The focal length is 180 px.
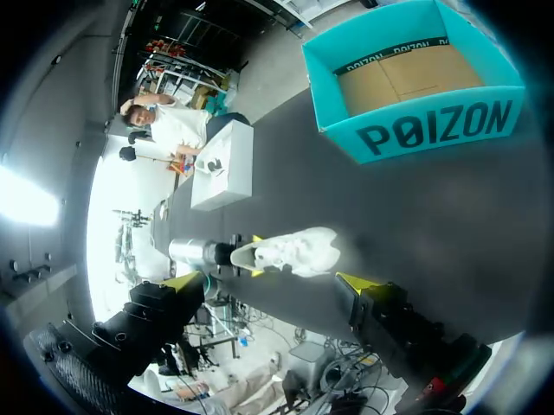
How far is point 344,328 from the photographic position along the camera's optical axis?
0.33 meters

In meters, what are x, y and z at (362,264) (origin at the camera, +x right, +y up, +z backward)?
(0.186, -0.113, -0.328)

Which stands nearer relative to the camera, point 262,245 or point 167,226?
point 262,245

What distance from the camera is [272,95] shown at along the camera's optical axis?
6.419 feet

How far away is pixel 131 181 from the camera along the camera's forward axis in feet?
12.43

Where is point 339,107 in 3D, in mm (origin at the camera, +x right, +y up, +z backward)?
(153, 227, -342)

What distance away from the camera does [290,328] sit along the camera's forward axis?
1345mm

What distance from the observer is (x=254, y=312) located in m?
1.70

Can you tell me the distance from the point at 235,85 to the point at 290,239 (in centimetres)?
339.4

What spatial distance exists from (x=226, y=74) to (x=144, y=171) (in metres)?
3.32

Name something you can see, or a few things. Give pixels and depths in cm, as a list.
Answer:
- shoe (294, 251): 36.0 cm
- shoebox (415, 130): 19.5 cm

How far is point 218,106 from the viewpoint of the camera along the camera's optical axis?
284.5cm

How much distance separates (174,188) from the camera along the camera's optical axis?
4731 mm

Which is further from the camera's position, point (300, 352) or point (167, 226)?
point (167, 226)

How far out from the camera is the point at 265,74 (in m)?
2.16

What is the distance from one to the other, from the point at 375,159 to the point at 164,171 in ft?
17.71

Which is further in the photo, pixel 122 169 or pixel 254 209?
pixel 122 169

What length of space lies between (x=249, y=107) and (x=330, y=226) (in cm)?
246.7
